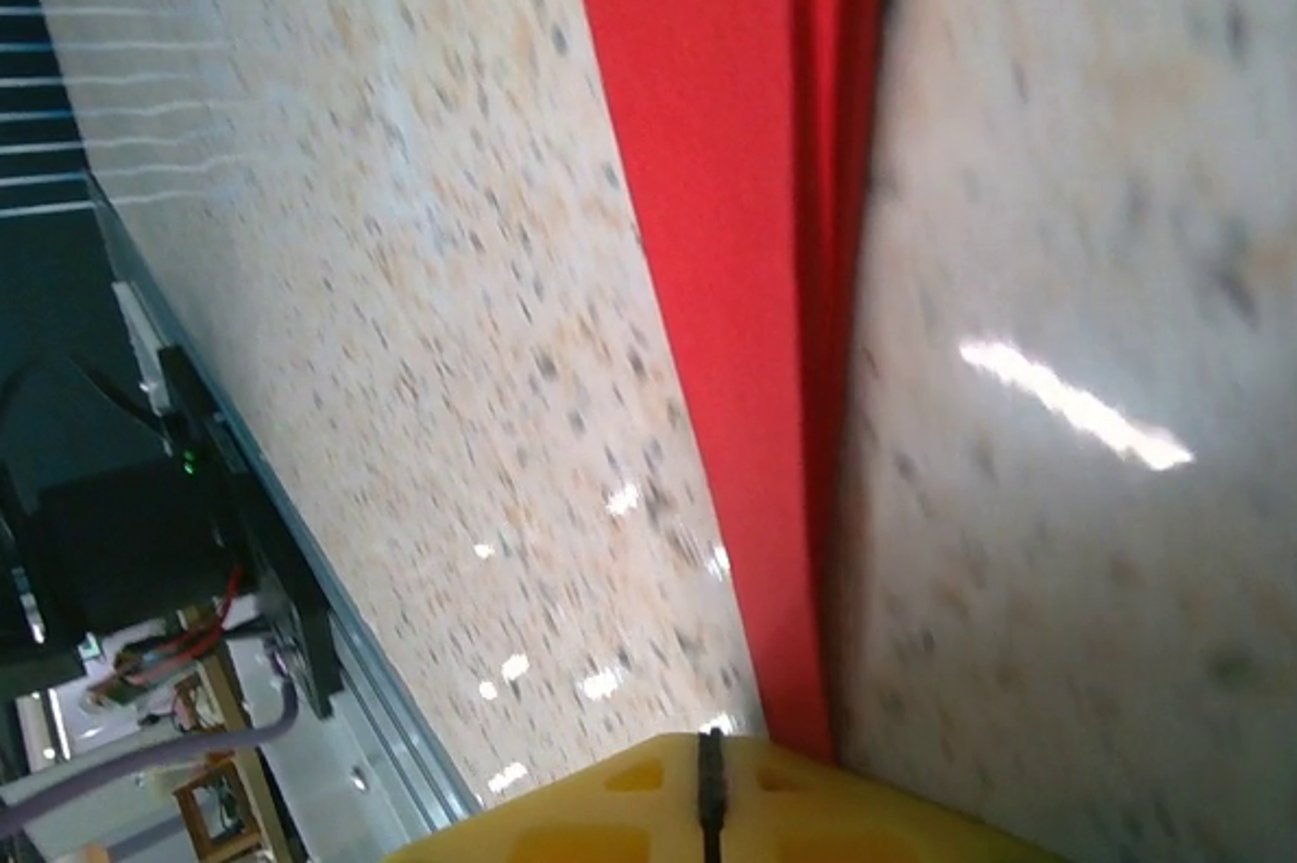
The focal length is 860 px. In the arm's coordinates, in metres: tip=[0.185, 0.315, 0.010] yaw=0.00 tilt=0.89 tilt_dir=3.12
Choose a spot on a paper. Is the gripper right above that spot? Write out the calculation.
Paper: pixel (731, 258)
Going straight down, the gripper lands at: (745, 758)
Error right in the image ≈ 0.001 m
Error up in the image ≈ 0.057 m
Image right, in the arm's axes = (cos(yaw), sin(yaw)) = (cos(0.00), sin(0.00)) = (1.000, 0.000)
Image up, in the arm's axes = (-sin(yaw), cos(yaw)) = (0.000, 1.000)
Move = error right × image right + error up × image up = 0.001 × (1.000, 0.000) + 0.057 × (0.000, 1.000) = (0.001, 0.057) m
New position = tip + move = (0.185, 0.315) + (0.001, 0.057) = (0.186, 0.372) m
Distance to move = √(0.001² + 0.057²) = 0.057 m
Lined up (within 0.02 m)? 0.057 ≥ 0.02, so no
